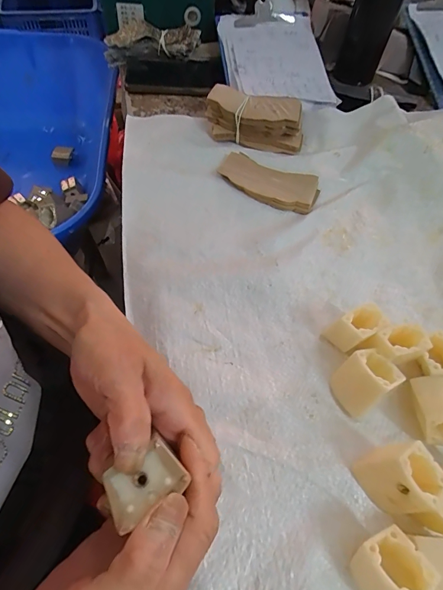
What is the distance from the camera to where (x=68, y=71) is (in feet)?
2.537

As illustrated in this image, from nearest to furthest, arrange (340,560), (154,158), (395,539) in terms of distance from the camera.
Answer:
(395,539), (340,560), (154,158)

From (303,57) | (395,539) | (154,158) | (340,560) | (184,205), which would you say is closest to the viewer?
(395,539)

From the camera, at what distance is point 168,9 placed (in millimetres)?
535

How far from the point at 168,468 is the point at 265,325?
168mm

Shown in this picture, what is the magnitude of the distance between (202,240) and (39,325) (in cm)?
17.1

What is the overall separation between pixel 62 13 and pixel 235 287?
184.6 cm

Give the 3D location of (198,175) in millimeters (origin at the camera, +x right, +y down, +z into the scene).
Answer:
(-27, -139, 417)

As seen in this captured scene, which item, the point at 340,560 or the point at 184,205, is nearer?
the point at 340,560

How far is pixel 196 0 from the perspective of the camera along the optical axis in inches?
20.87

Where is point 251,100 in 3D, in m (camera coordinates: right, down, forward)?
(0.037, -0.241, 0.443)

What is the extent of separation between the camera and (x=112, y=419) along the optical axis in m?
0.173

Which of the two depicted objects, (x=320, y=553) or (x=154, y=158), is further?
(x=154, y=158)

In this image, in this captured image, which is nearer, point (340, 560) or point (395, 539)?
point (395, 539)

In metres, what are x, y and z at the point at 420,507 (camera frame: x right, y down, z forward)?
(0.122, 0.130, 0.220)

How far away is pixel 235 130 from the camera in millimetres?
441

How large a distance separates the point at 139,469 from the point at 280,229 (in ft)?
0.912

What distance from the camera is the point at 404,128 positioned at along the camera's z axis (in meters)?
0.454

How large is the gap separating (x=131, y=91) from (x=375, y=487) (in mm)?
542

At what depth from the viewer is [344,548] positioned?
0.763 feet

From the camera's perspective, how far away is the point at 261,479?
0.248 meters

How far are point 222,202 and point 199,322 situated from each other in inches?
6.08

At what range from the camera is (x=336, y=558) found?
0.753 ft
